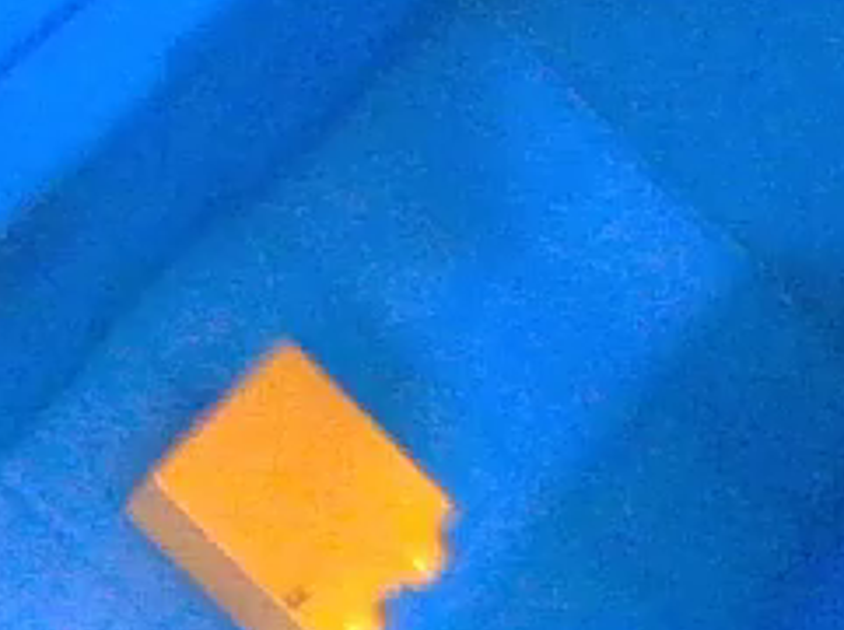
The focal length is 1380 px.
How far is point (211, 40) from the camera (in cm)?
14.7
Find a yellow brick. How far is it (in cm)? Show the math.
Pixel: (288, 502)
Edge pixels: (203, 420), (383, 600)
Span in pixels = √((383 − 203)² + (600 − 420)²) = 255 px
Real span ≈ 3.9 cm
Depth = focal length × real span / span in pixels = 1380 × 3.9 / 255 = 21.1 cm
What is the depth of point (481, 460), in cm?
25.4
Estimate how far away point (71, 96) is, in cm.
13.4
